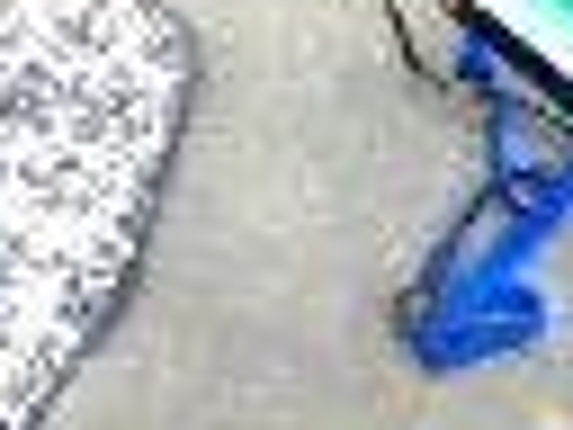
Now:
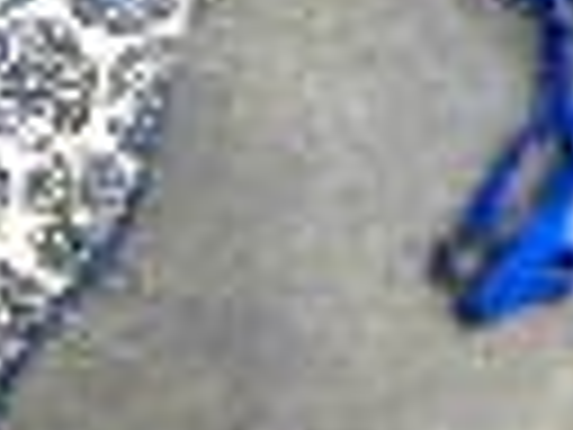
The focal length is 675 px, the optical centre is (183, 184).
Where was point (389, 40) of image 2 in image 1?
[344, 134]
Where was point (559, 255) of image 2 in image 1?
[520, 299]
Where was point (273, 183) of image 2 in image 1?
[247, 261]
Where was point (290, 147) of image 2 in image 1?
[262, 229]
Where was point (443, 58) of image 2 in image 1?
[393, 142]
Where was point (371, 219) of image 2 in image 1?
[337, 282]
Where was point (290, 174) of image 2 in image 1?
[263, 251]
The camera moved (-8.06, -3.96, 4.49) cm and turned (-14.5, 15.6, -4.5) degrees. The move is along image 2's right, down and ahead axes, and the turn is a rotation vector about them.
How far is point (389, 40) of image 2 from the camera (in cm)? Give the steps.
In image 1: (344, 134)
Lens distortion: too large to triangulate
Depth by eye ≈ 24.2 cm
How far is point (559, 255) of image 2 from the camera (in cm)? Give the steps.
In image 1: (520, 299)
Lens distortion: too large to triangulate
Depth by eye ≈ 22.4 cm
